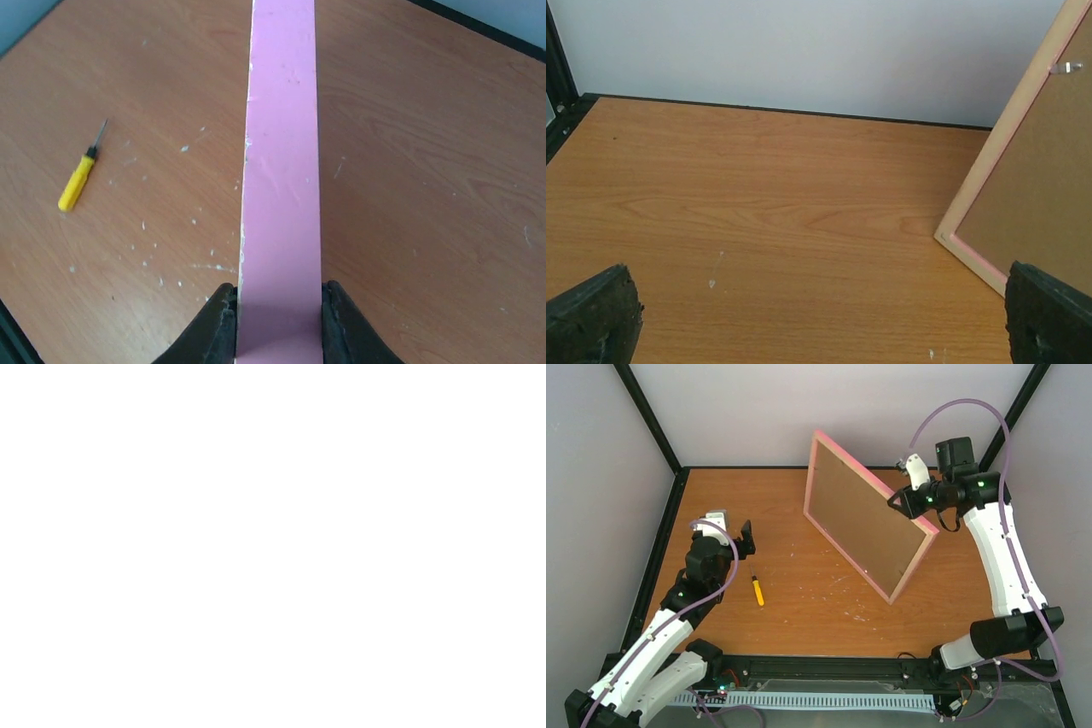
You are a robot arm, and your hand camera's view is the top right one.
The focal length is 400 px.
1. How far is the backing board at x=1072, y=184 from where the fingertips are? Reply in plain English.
From the fingertips, the distance to the backing board at x=1072, y=184 comes to 30.4 centimeters.
